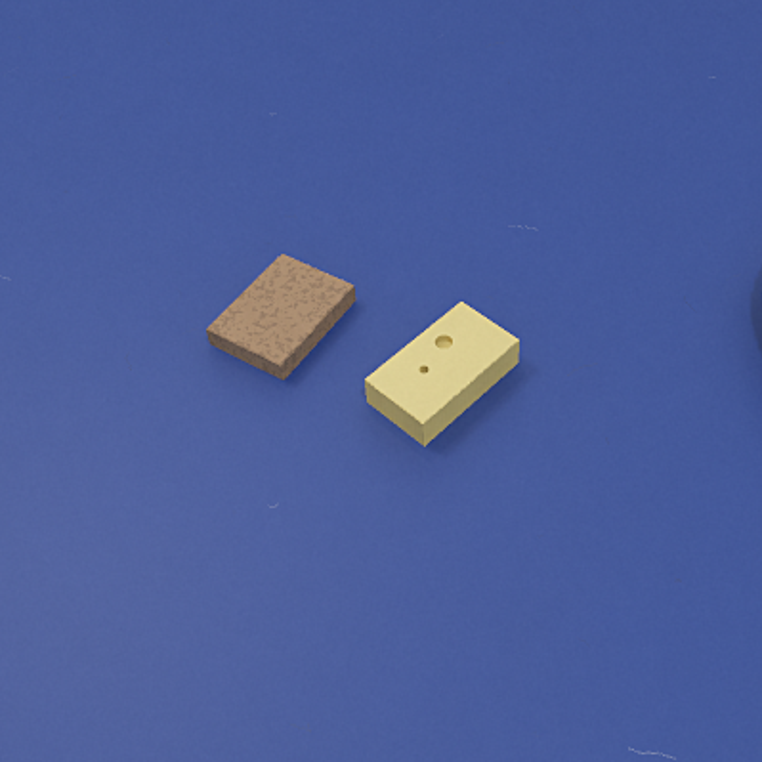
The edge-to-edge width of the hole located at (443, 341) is 9 millimetres.
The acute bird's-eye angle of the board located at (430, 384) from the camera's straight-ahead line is 50°.
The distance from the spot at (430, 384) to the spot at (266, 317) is 100 millimetres.
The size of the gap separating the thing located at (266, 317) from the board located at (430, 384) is 44 millimetres.
